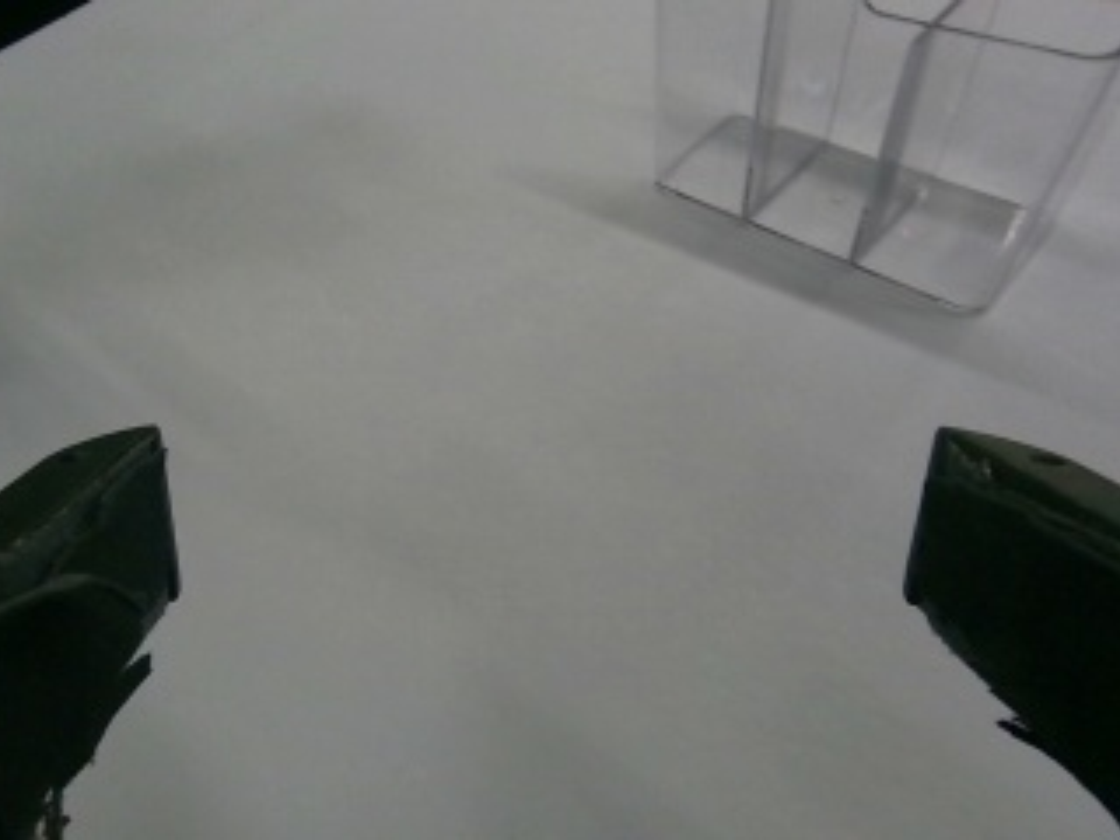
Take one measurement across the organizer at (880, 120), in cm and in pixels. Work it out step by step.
Physical span ≈ 13.2 cm
Opposite edges: (659, 155), (1083, 155)
Span in the image = 1083 − 659 = 424 px
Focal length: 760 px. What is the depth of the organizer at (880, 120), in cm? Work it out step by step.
Depth = focal length × physical span / span in the image = 760 × 13.2 / 424 = 23.7 cm
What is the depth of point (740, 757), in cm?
18.1
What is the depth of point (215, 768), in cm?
20.2
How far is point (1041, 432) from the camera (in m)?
0.215
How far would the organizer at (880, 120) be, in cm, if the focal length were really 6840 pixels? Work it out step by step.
Depth = focal length × physical span / span in the image = 6840 × 13.2 / 424 = 212.9 cm
